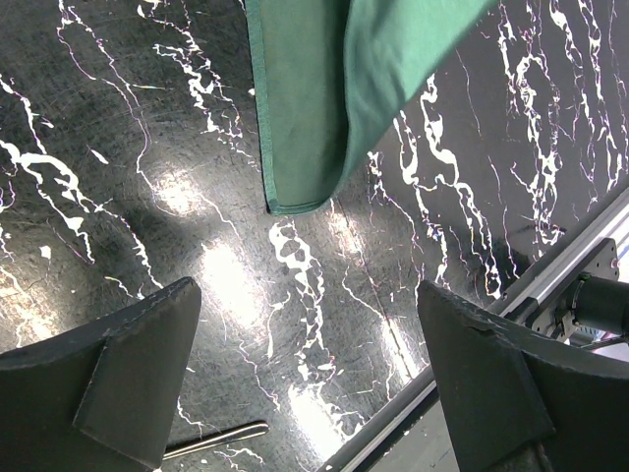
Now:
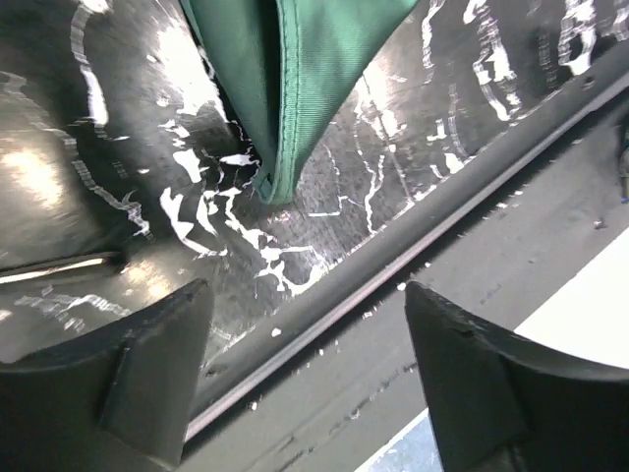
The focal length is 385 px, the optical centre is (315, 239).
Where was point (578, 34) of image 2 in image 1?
[493, 280]
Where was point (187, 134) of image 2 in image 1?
[305, 357]
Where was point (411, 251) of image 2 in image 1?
[410, 408]
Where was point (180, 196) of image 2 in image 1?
[297, 388]
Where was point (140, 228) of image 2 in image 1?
[276, 407]
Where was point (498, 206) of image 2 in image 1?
hidden
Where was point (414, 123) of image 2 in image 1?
[411, 337]
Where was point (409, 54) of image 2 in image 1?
[408, 304]
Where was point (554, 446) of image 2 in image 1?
on the gripper
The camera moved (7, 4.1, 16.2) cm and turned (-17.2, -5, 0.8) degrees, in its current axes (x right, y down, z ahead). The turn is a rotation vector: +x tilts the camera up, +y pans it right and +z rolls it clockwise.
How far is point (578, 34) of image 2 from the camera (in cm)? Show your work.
In image 1: (493, 280)
Lens distortion: small
With the camera's turn undone = (493, 280) rotated by (17.2, 5, -0.8) degrees = (539, 160)
Parallax in y = 160 - 34 = 126 px
Pixels from centre = 160 - 239 = -79 px
Depth = (focal length * move down - pixels from centre * move ahead) / parallax = (385 * 4.1 - (-79) * 16.2) / 126 = (1578.5 - (-1279.8)) / 126 = 2858.3 / 126 = 22.7 cm
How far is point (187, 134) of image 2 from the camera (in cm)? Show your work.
In image 1: (305, 357)
Lens distortion: small
With the camera's turn undone = (305, 357) rotated by (17.2, 5, -0.8) degrees = (339, 238)
Parallax in x = 339 - 187 = 152 px
Pixels from centre = 339 - 315 = 24 px
Depth = (focal length * move right - pixels from centre * move ahead) / parallax = (385 * 7 - 24 * 16.2) / 152 = (2695 - 388.8) / 152 = 2306.2 / 152 = 15.2 cm
